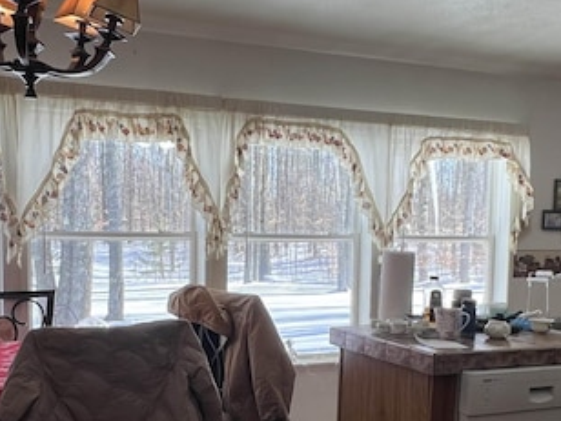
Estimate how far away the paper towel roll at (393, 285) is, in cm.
283.8
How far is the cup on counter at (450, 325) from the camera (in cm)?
257.8
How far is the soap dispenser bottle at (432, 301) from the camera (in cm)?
282.3
